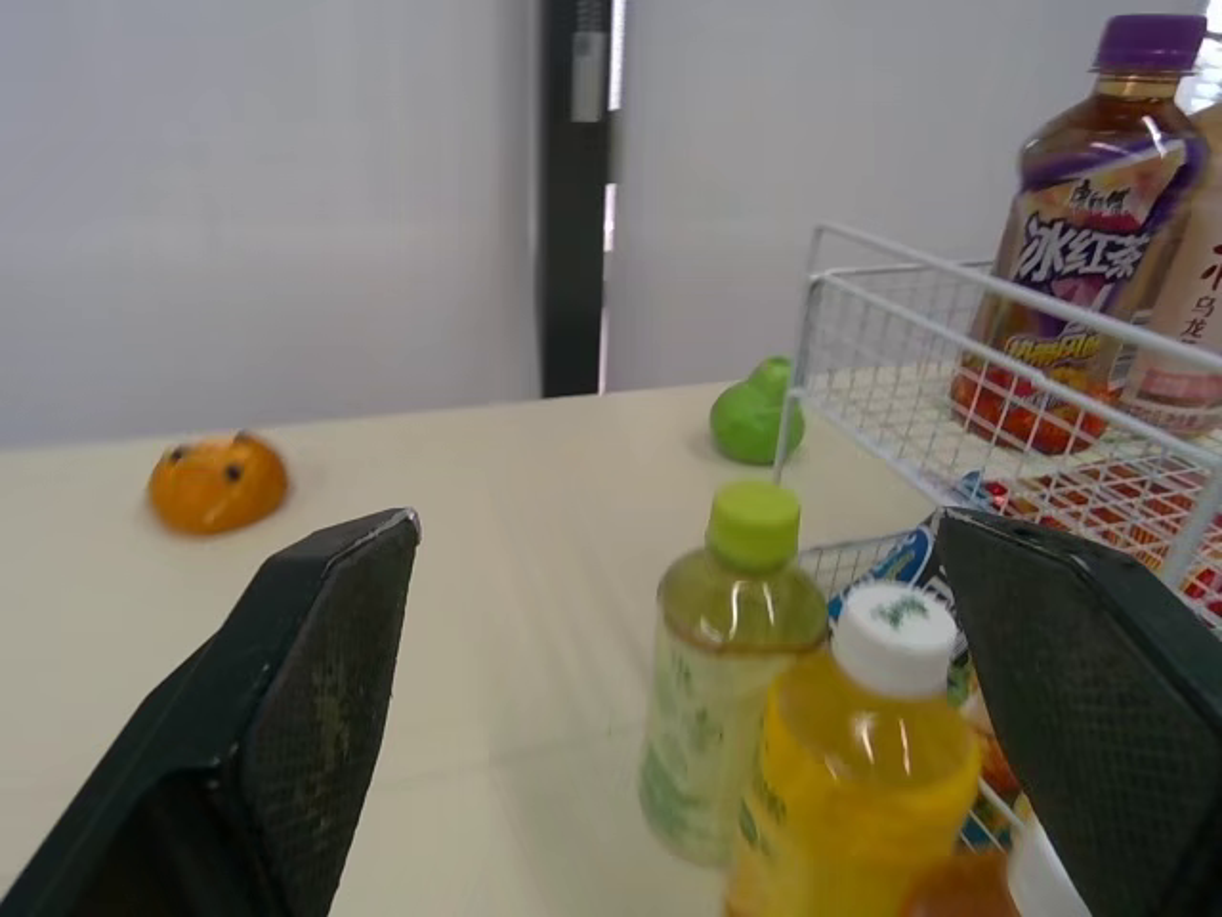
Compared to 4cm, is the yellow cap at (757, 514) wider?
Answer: no
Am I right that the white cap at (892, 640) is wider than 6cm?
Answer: no
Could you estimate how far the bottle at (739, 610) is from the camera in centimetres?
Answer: 25.2cm
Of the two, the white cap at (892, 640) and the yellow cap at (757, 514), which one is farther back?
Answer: the yellow cap
